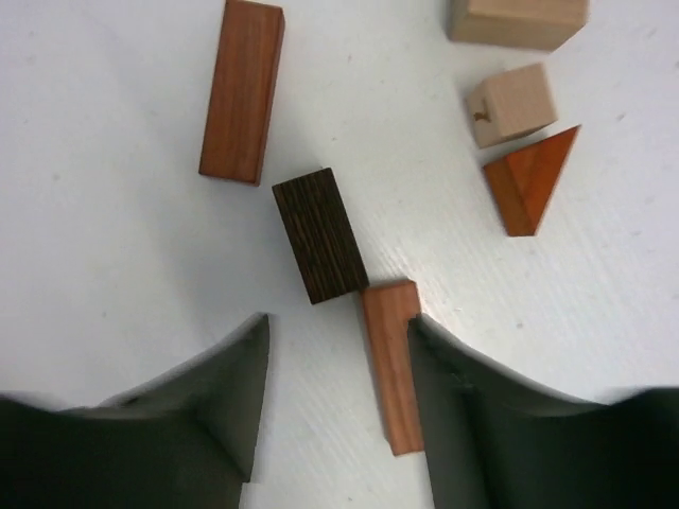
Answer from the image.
The scene depth at the spot at pixel (660, 352) is 23 cm.
The depth of the spot at pixel (484, 161) is 23 cm.
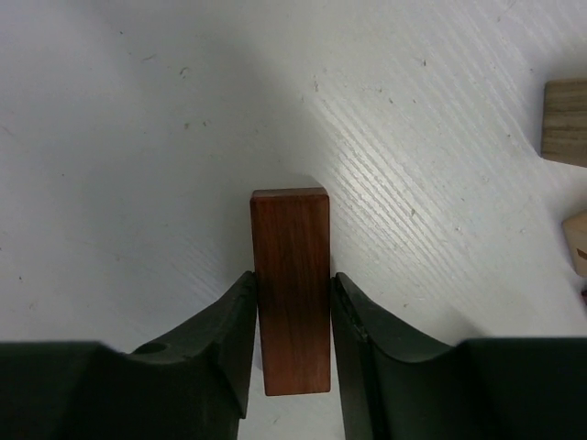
The scene depth at the spot at pixel (569, 69) is 13 cm.
The depth of the spot at pixel (285, 233) is 13 cm.
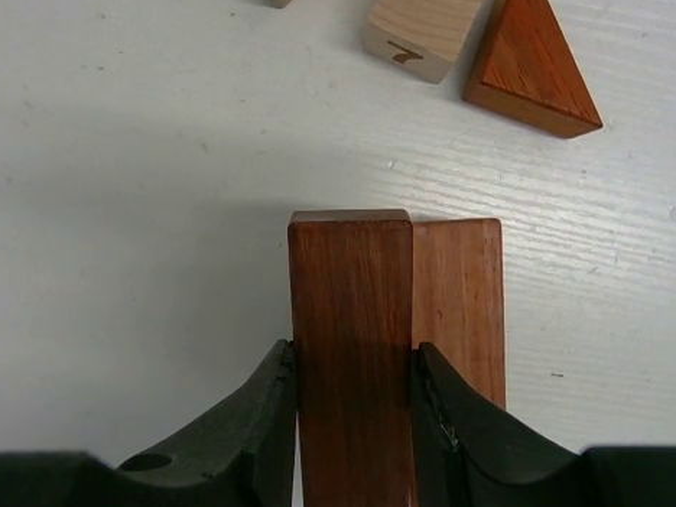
The scene depth at the spot at pixel (366, 231) is 13 cm.
The depth of the spot at pixel (205, 438) is 9 cm.
